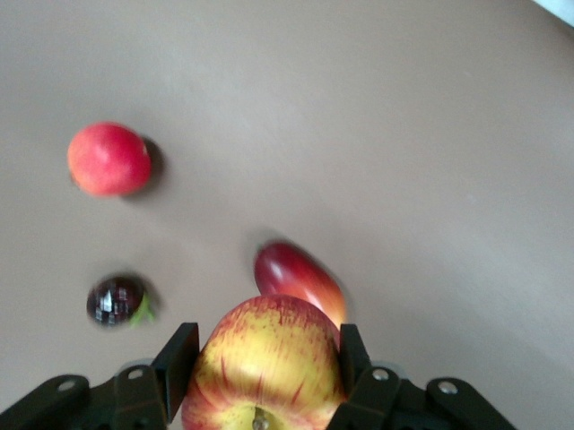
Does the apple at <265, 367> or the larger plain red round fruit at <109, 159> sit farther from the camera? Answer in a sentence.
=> Of the apple at <265, 367> and the larger plain red round fruit at <109, 159>, the more distant from the viewpoint is the larger plain red round fruit.
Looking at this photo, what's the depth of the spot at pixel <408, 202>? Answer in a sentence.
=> The z-distance from the camera to the spot at pixel <408, 202> is 38.0 cm.
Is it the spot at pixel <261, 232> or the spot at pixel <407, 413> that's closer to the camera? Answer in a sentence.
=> When the spot at pixel <261, 232> and the spot at pixel <407, 413> are compared by distance to the camera, the closer is the spot at pixel <407, 413>.
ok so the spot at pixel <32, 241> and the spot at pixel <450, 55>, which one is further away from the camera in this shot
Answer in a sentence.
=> Measured from the camera, the farther of the spot at pixel <32, 241> and the spot at pixel <450, 55> is the spot at pixel <32, 241>.
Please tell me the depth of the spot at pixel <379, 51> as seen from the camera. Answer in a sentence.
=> The spot at pixel <379, 51> appears at a camera distance of 36.7 cm.
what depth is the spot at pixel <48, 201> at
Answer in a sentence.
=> The spot at pixel <48, 201> sits 42.7 cm from the camera.
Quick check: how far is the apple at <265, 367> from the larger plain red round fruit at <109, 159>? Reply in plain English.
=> Straight-line distance, the apple at <265, 367> to the larger plain red round fruit at <109, 159>: 29.7 cm.
